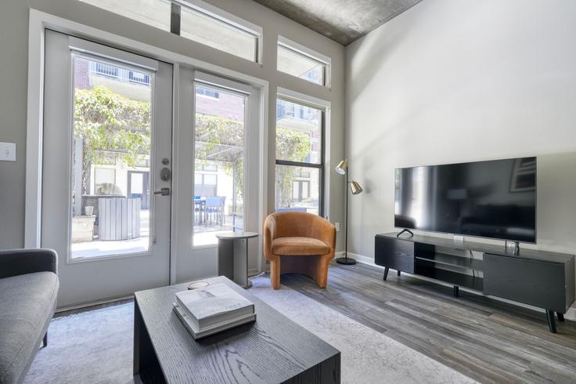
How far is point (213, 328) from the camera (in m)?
0.993
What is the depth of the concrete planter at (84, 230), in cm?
217.2
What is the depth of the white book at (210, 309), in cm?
104.0
